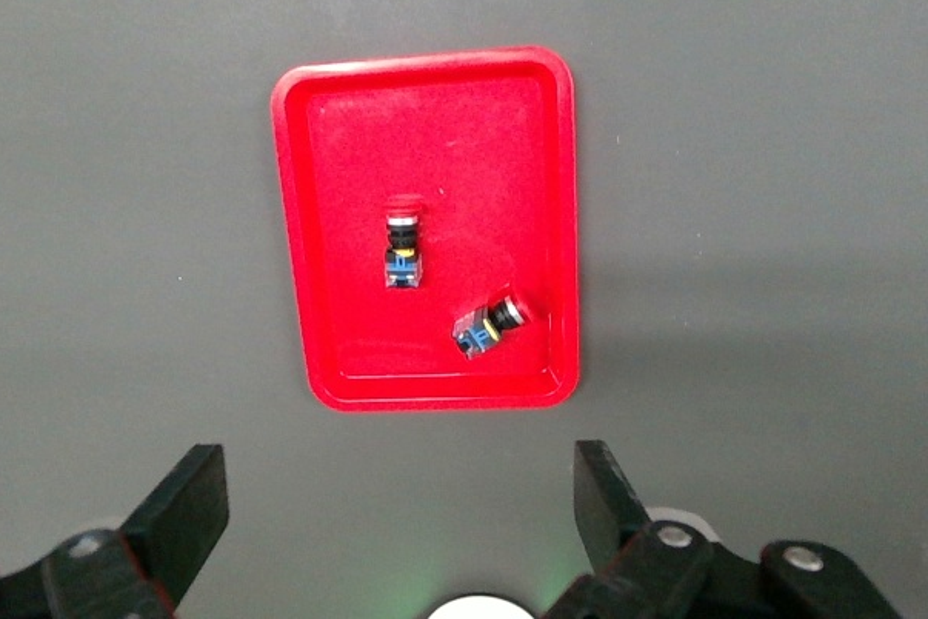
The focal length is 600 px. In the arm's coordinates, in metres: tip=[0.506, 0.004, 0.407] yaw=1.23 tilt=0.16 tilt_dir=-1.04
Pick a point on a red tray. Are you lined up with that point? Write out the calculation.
Red tray: at (460, 130)
Going straight down, the gripper lands at: (475, 229)
Gap right in the picture ≈ -0.013 m
Gap up in the picture ≈ 0.092 m
Picture right, in the arm's axes = (cos(yaw), sin(yaw)) = (cos(1.23), sin(1.23)) = (0.334, 0.942)
Picture up, in the arm's axes = (-sin(yaw), cos(yaw)) = (-0.942, 0.334)
Move = gap right × picture right + gap up × picture up = -0.013 × (0.334, 0.942) + 0.092 × (-0.942, 0.334) = (-0.091, 0.018) m
Goal = tip + move = (0.506, 0.004) + (-0.091, 0.018) = (0.415, 0.022) m
Distance to move = √((-0.091)² + 0.018²) = 0.093 m
Lined up (within 0.02 m)? 0.093 ≥ 0.02, so no
